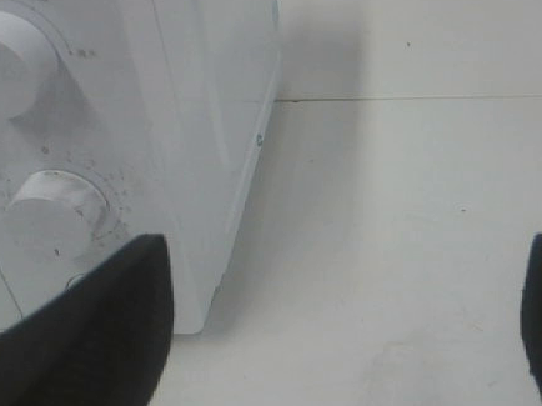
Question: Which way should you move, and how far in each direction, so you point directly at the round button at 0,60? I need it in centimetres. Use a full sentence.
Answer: Lining the jaws up with the round button at 0,60 requires a translation of 11.7 centimetres to the left and 1.2 centimetres up.

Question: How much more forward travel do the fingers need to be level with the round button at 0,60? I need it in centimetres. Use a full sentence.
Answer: For the fingertips to be even with the round button at 0,60, the arm must advance 11.3 centimetres.

